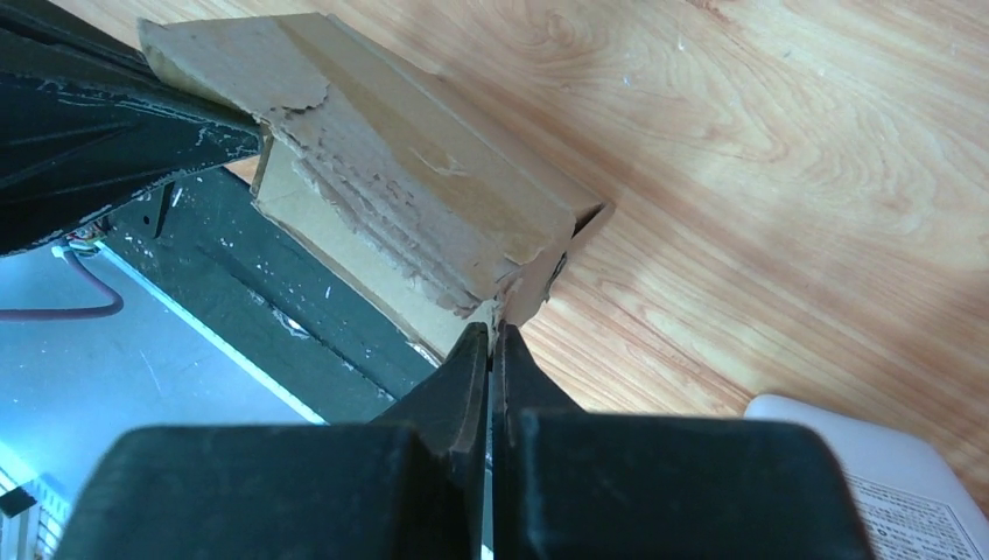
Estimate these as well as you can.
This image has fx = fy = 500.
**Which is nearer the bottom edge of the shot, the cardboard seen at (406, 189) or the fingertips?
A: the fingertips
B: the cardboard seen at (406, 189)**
A

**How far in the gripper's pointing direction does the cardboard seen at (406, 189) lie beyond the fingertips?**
16 mm

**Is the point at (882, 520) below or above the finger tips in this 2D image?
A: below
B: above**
A

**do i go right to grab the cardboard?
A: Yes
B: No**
B

